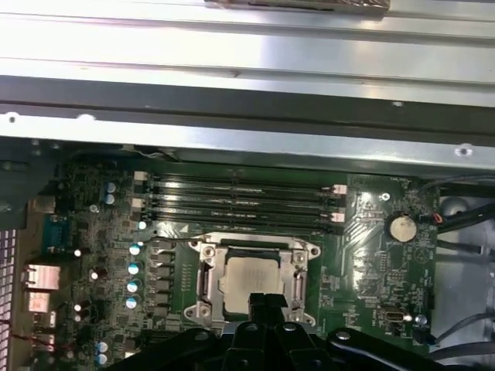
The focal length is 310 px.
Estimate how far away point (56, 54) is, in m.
0.26
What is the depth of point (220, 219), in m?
0.24
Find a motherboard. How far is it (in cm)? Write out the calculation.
Position in the image: (162, 246)
Edges: (39, 265), (435, 265)
Apparent size = 435 - 39 = 396 px
Real size ~ 30.3 cm
Depth = focal length * real size / apparent size = 310 * 30.3 / 396 = 23.7 cm
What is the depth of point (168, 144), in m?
0.10
